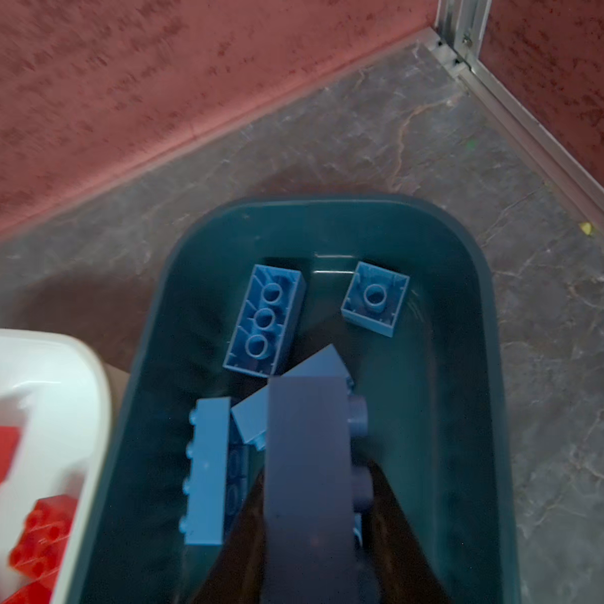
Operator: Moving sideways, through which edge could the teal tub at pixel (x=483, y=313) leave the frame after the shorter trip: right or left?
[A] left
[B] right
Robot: [B] right
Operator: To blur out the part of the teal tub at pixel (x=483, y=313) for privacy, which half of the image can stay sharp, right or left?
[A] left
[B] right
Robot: [A] left
